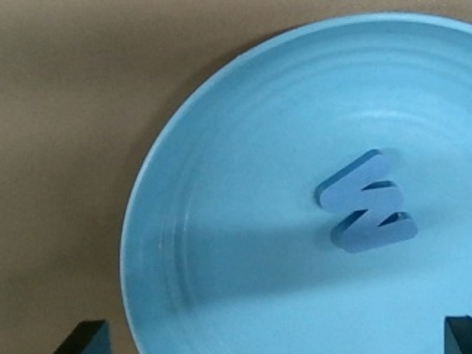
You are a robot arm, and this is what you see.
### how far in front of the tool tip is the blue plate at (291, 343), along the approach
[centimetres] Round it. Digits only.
7

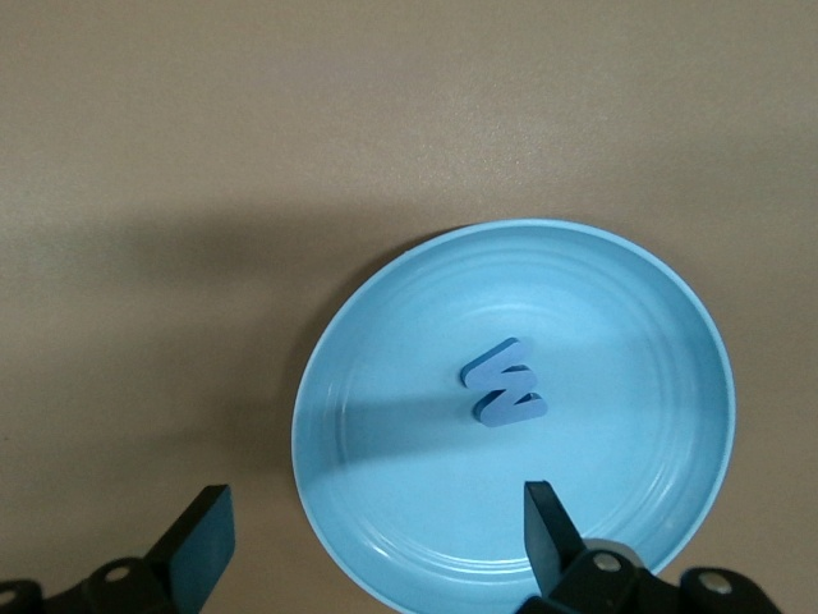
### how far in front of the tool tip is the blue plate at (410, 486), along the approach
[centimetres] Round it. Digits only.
7

